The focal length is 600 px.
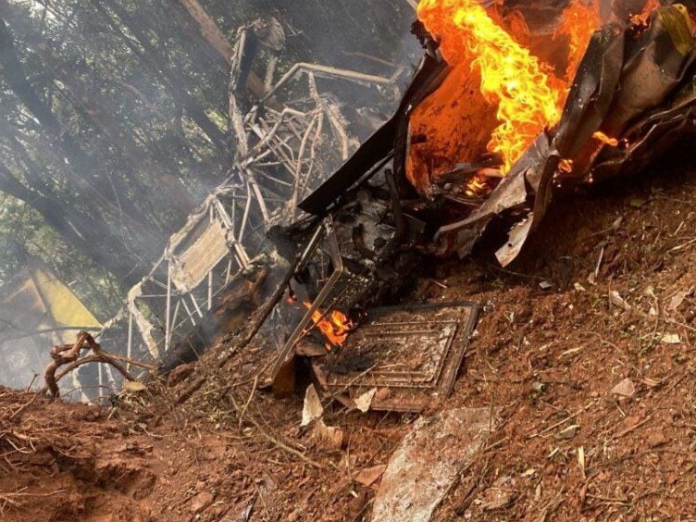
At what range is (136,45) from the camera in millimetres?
22206

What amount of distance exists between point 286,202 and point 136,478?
5.18m

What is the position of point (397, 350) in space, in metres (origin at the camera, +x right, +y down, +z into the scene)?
(0.45, 0.80, 5.39)

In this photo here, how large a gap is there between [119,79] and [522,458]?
72.1 feet

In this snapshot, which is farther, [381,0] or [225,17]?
[225,17]

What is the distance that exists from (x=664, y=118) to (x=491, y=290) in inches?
78.0

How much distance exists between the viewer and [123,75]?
72.9ft

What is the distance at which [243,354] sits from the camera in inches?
301

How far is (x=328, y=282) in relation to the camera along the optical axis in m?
5.96

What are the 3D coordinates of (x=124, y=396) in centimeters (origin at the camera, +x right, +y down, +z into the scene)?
(-275, 168, 767)

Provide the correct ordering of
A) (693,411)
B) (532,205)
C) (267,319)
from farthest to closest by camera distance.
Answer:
(267,319)
(532,205)
(693,411)

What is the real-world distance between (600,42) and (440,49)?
5.17 ft

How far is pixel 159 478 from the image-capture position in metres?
5.85

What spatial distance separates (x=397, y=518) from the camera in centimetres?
395

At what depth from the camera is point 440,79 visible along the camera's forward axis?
578 cm

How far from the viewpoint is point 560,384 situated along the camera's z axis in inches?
160

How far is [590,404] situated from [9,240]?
2366cm

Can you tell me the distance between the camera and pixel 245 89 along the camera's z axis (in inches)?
496

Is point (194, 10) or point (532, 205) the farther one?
point (194, 10)

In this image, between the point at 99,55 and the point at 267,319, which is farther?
the point at 99,55

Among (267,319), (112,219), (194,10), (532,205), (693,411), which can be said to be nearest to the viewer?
(693,411)

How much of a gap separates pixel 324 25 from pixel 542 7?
43.2ft

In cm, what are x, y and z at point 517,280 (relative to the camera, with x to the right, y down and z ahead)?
(150, 17, 521)
